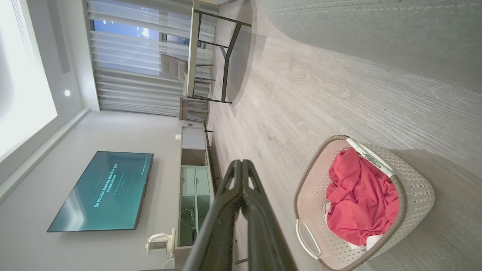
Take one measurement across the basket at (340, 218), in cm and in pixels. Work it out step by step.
Actual span ≈ 30.2 cm
Edges: (309, 254), (395, 155)
Span in pixels = sqrt((395 - 309)^2 + (254 - 155)^2) = 131 px
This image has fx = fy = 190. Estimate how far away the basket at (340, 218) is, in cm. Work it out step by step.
Distance from the camera = focal length * actual span / span in pixels = 190 * 30.2 / 131 = 43.8 cm
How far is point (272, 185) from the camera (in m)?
1.005
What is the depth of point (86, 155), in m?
2.789
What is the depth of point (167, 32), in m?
3.552
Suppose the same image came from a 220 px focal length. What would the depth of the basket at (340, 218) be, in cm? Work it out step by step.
Distance from the camera = focal length * actual span / span in pixels = 220 * 30.2 / 131 = 50.7 cm
